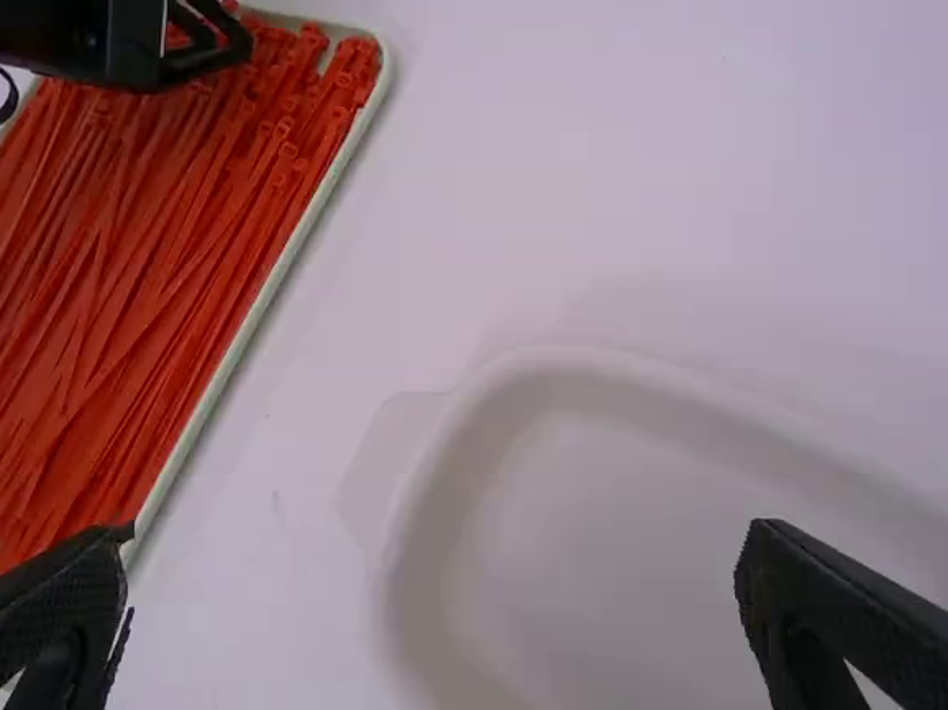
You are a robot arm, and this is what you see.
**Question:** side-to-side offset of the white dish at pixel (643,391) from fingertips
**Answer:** Right: 7 centimetres

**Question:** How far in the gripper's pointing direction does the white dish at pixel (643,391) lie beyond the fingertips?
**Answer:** 13 centimetres

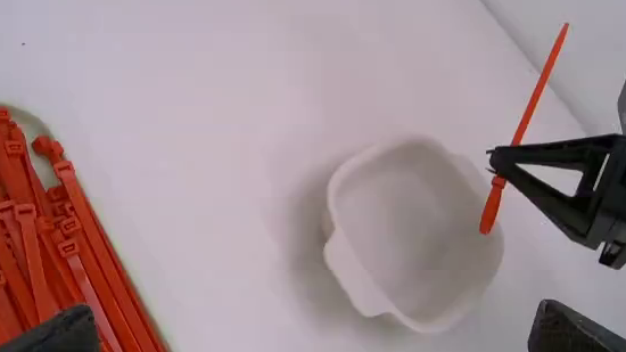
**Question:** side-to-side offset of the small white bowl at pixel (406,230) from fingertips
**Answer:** Right: 8 centimetres

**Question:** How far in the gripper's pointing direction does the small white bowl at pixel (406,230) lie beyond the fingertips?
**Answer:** 27 centimetres

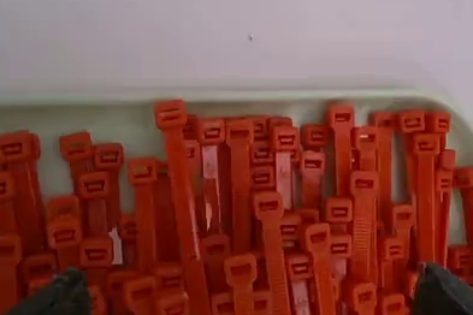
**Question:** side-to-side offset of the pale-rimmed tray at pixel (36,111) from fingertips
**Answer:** Left: 7 centimetres

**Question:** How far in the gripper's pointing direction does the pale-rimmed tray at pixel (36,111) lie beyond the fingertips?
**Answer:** 6 centimetres

